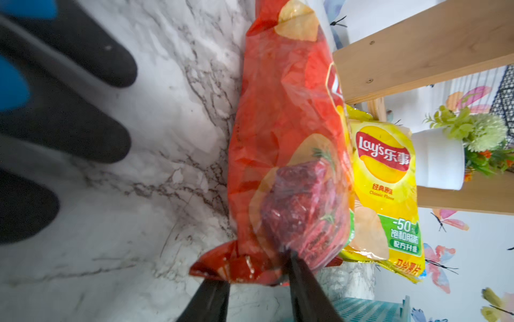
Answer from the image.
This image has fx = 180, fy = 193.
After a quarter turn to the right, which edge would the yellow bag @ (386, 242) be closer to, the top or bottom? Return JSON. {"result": "bottom"}
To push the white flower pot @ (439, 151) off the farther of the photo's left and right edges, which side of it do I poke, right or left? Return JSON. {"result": "right"}
